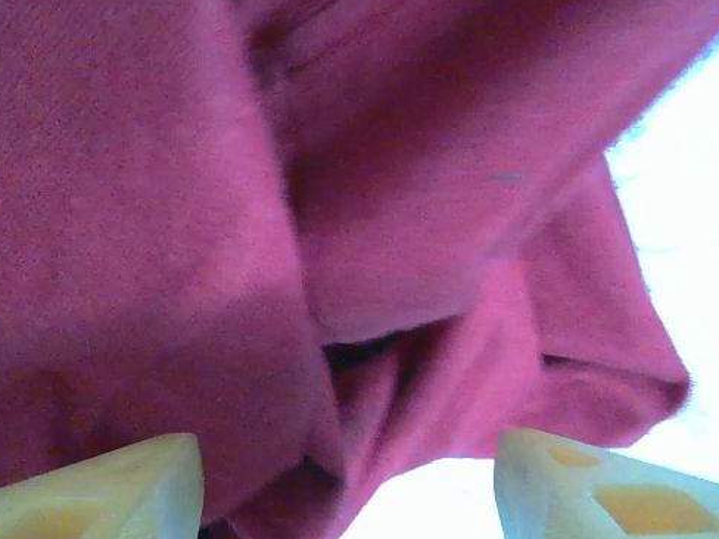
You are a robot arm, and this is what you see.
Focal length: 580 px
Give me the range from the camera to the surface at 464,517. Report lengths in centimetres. I'd estimate 22.9cm.
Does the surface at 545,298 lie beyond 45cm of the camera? no
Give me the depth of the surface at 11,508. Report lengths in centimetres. Its depth is about 6.8cm.
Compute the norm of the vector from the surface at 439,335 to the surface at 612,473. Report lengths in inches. Straight line: 3.0in.
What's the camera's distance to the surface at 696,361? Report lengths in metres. 0.295m.
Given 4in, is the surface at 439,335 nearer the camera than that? no
